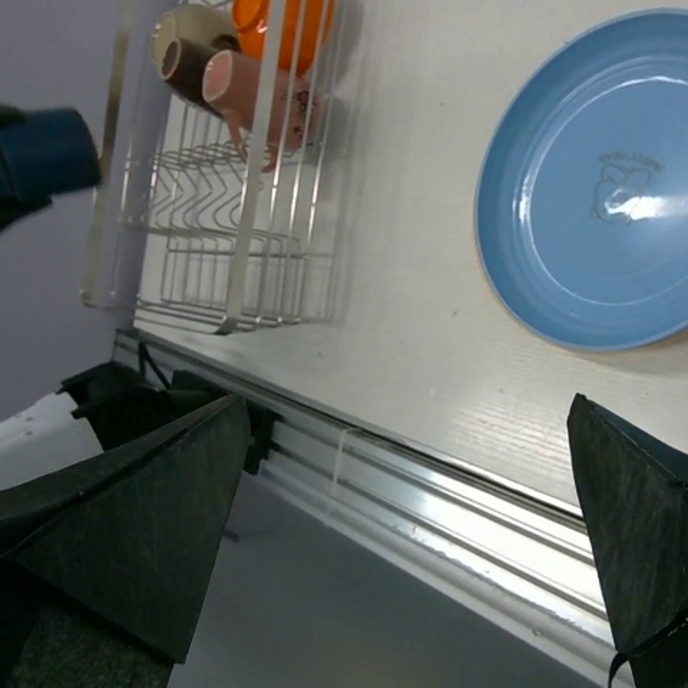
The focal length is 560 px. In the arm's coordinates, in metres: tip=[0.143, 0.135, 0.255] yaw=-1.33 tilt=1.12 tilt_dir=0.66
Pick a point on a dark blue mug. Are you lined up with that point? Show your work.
Dark blue mug: at (36, 158)
Spot straight below the gripper: (681, 400)
Offset right in the image ≈ -0.355 m
Offset up in the image ≈ 0.169 m
Image right, in the arm's axes = (cos(yaw), sin(yaw)) = (cos(-1.33), sin(-1.33)) = (0.238, -0.971)
Image up, in the arm's axes = (-sin(yaw), cos(yaw)) = (0.971, 0.238)
Move = offset right * image right + offset up * image up = -0.355 * (0.238, -0.971) + 0.169 * (0.971, 0.238) = (0.080, 0.385) m
Target = tip + move = (0.143, 0.135) + (0.080, 0.385) = (0.223, 0.520) m
Distance to move = sqrt(0.080^2 + 0.385^2) = 0.393 m
Lined up (within 0.02 m)? 0.393 >= 0.02, so no
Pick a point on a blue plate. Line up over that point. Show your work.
Blue plate: at (635, 185)
Spot straight below the gripper: (681, 400)
Offset right in the image ≈ -0.015 m
Offset up in the image ≈ 0.131 m
Image right, in the arm's axes = (cos(yaw), sin(yaw)) = (cos(-1.33), sin(-1.33)) = (0.238, -0.971)
Image up, in the arm's axes = (-sin(yaw), cos(yaw)) = (0.971, 0.238)
Move = offset right * image right + offset up * image up = -0.015 * (0.238, -0.971) + 0.131 * (0.971, 0.238) = (0.124, 0.046) m
Target = tip + move = (0.143, 0.135) + (0.124, 0.046) = (0.267, 0.181) m
Distance to move = sqrt(0.124^2 + 0.046^2) = 0.132 m
Lined up to begin with (within 0.02 m)? 0.132 >= 0.02, so no
